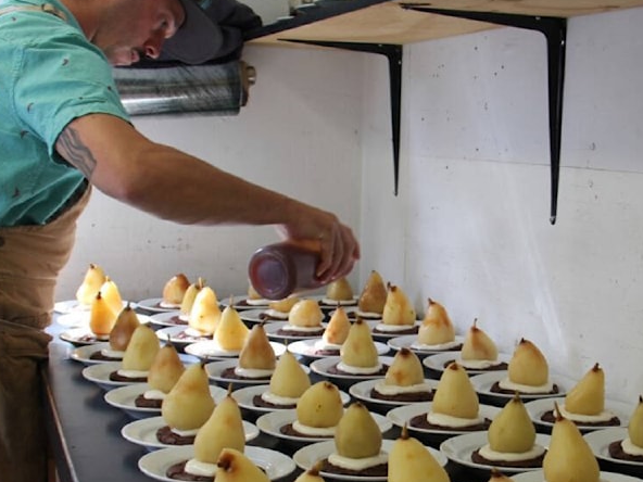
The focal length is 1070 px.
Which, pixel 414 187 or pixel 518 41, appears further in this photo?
pixel 414 187

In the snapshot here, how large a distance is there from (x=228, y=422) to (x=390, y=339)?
2.97 feet

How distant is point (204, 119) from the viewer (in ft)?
9.85

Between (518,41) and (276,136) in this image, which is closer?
(518,41)

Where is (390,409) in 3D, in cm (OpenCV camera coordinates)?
(12, 29, 182)

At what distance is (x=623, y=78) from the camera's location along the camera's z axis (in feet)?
6.04

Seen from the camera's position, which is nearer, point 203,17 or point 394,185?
point 203,17

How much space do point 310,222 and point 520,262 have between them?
0.71m

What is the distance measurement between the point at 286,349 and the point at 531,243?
541 mm

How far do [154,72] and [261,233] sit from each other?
55 centimetres

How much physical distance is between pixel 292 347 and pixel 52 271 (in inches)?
20.4

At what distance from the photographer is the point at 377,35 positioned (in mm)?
2553

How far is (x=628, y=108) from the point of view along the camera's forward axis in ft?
6.00

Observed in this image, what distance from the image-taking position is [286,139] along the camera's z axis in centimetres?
307

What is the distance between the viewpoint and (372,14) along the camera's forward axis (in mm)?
2099

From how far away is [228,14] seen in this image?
276 cm

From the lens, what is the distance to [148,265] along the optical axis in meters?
3.02

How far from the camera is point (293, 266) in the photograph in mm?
1580

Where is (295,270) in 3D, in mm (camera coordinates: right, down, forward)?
(-37, 44, 1583)

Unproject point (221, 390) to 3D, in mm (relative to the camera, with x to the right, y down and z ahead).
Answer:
(-179, 267, 1915)

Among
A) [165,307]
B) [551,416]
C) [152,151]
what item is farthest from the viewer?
[165,307]

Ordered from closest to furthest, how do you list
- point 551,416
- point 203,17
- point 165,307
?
point 551,416 → point 203,17 → point 165,307

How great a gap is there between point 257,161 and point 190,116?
229mm
